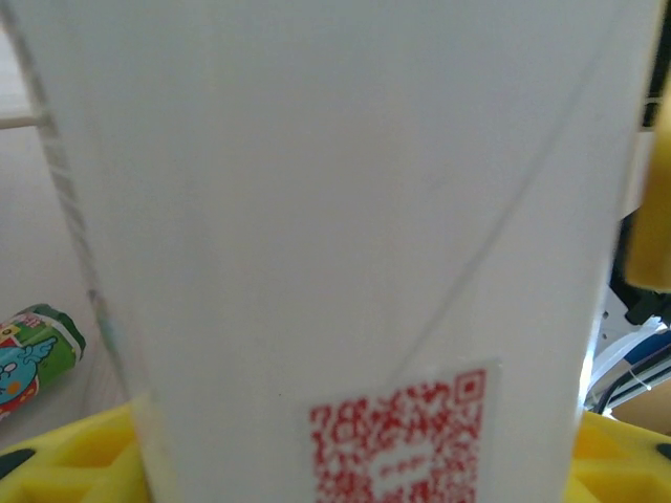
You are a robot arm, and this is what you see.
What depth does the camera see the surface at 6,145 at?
50.5 cm
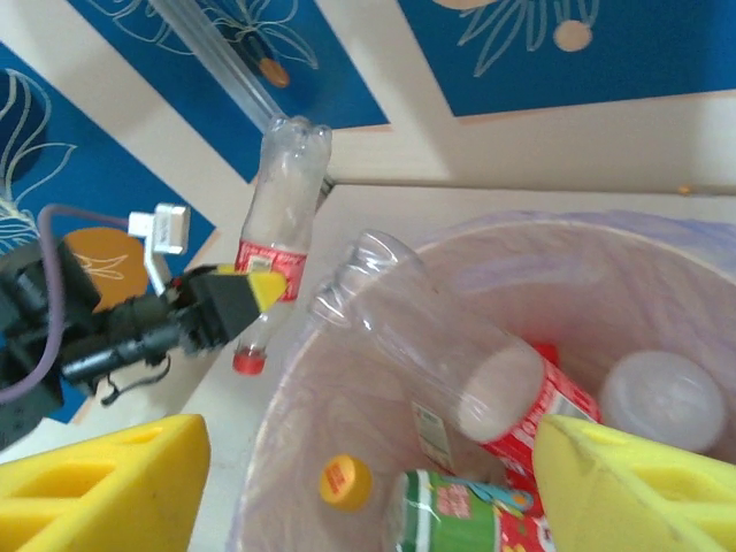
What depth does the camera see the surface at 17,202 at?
64.1 cm
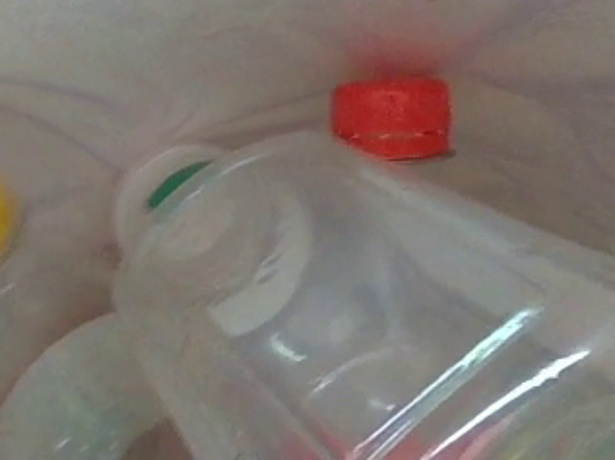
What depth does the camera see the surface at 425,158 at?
19.0 cm
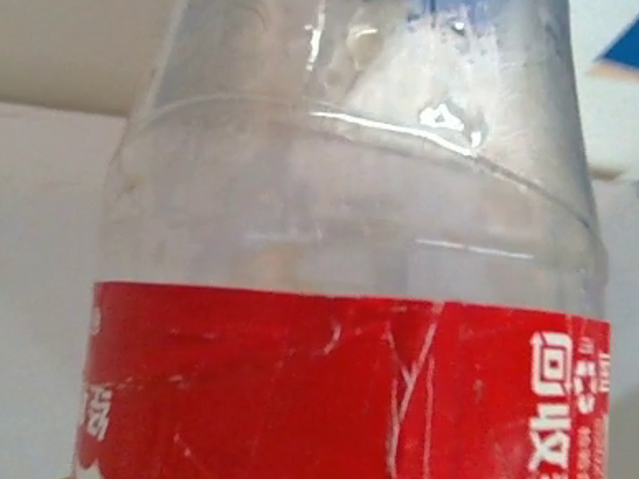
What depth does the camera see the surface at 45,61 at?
43.8 cm
